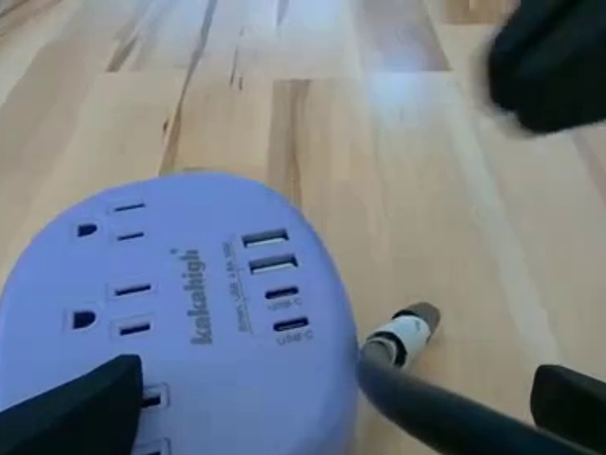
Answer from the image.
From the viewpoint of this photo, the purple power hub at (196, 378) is 12 cm away.
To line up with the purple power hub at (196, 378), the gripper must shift left.
